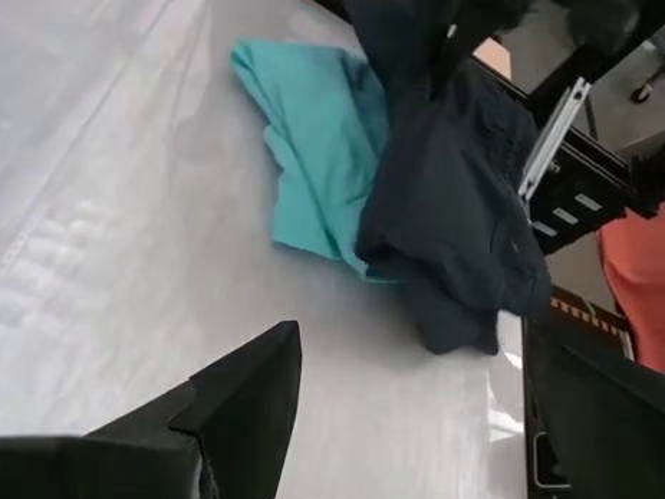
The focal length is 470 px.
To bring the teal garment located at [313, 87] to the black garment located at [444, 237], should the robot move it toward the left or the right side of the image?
right
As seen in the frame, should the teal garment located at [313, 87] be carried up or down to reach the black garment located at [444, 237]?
down
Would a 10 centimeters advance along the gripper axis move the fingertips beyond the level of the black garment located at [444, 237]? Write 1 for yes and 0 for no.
0
